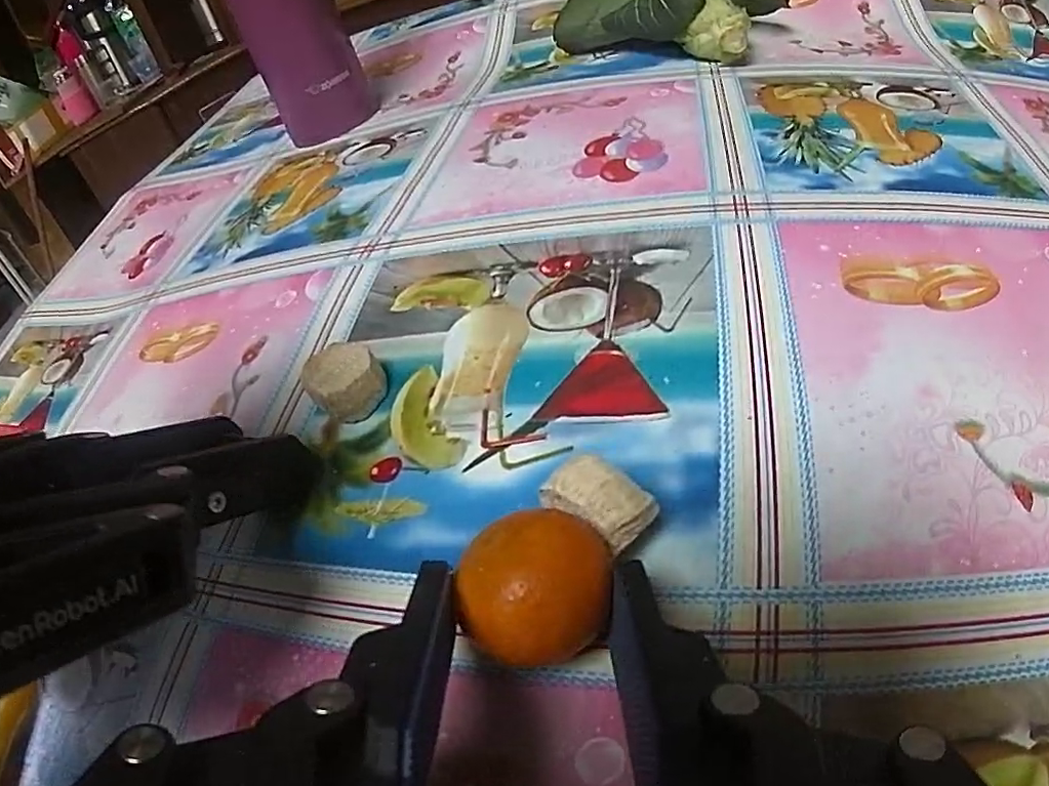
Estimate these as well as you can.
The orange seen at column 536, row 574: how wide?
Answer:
About 1.1 inches.
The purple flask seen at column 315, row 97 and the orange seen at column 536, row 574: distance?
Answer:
About 14.0 inches.
